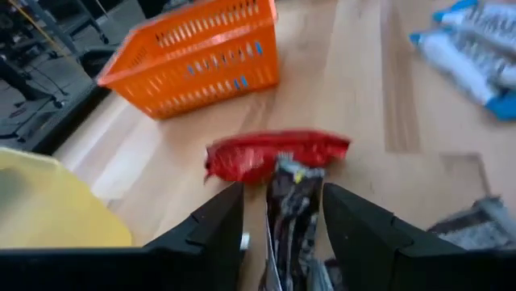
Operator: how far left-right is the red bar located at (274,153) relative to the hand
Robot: left 0.1 inches
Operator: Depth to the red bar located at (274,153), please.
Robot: 5.8 inches
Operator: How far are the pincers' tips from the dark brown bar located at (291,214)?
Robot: 0.7 inches
